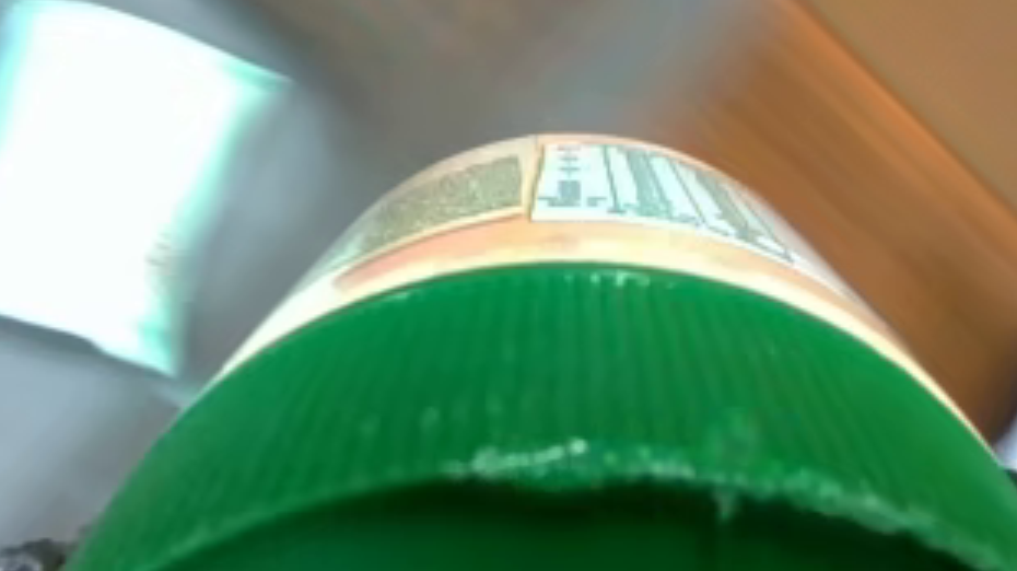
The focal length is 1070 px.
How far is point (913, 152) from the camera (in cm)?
66.6
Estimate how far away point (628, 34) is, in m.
0.27
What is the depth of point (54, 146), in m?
0.40
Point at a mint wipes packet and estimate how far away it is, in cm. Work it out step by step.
Location: (60, 234)
Edges: (30, 322), (142, 20)
Size in the image = sqrt((142 - 30)^2 + (322 - 20)^2) = 322 px
Actual size ≈ 12.2 cm
Depth = focal length * actual size / size in the image = 1070 * 12.2 / 322 = 40.5 cm
